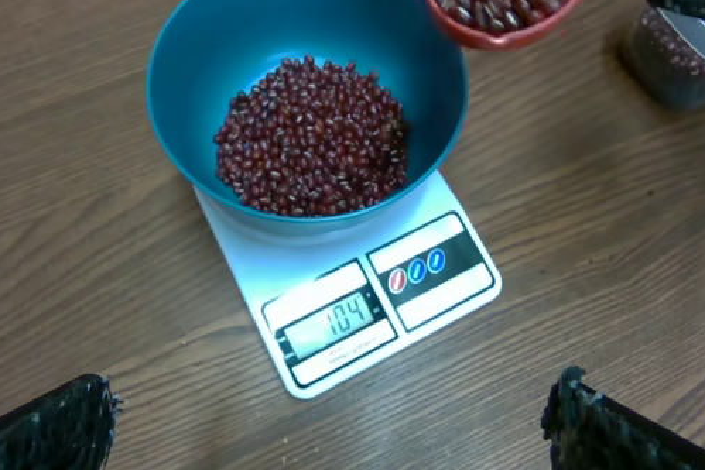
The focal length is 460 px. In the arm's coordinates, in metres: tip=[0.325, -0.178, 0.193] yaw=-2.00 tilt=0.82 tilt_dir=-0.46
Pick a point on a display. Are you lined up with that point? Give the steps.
Display: pixel (332, 321)
Going straight down, the gripper lands at: (324, 408)
Offset right in the picture ≈ 0.004 m
Offset up in the picture ≈ 0.050 m
Picture right, in the arm's axes = (cos(yaw), sin(yaw)) = (cos(-2.00), sin(-2.00)) = (-0.416, -0.909)
Picture up, in the arm's axes = (-sin(yaw), cos(yaw)) = (0.909, -0.416)
Move = offset right * picture right + offset up * picture up = 0.004 * (-0.416, -0.909) + 0.050 * (0.909, -0.416) = (0.044, -0.024) m
Target = tip + move = (0.325, -0.178) + (0.044, -0.024) = (0.369, -0.202) m
Distance to move = sqrt(0.044^2 + (-0.024)^2) = 0.050 m
Lined up (within 0.02 m)? 0.050 >= 0.02, so no
